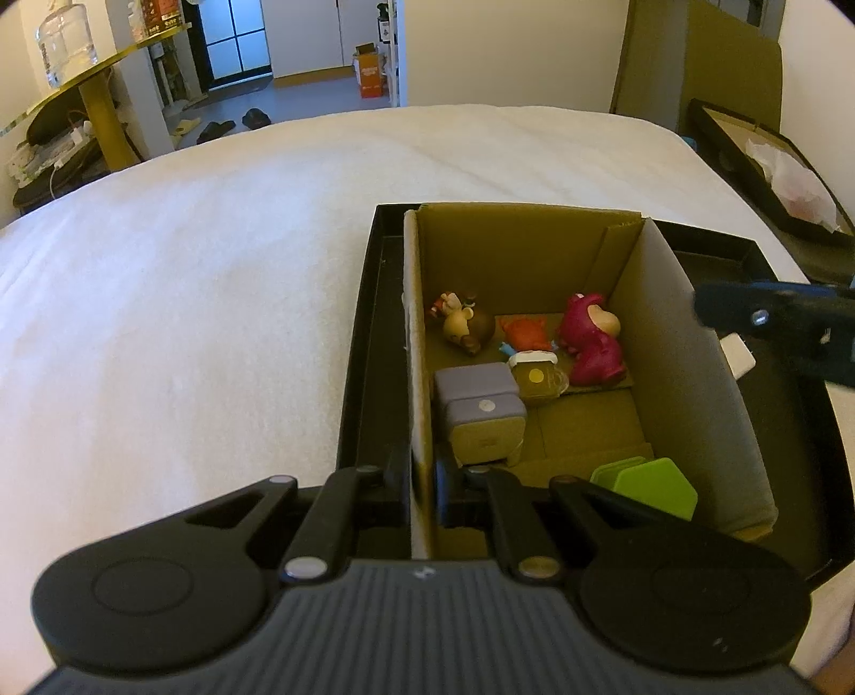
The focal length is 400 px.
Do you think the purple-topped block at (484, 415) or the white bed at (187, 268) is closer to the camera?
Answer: the purple-topped block
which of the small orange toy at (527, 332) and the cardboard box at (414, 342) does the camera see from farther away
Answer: the small orange toy
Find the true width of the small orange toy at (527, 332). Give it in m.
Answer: 0.026 m
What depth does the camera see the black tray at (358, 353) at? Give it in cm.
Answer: 25.6 cm
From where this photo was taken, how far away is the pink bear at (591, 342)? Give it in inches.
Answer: 9.1 in
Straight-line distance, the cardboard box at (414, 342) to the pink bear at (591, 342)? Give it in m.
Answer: 0.131 m
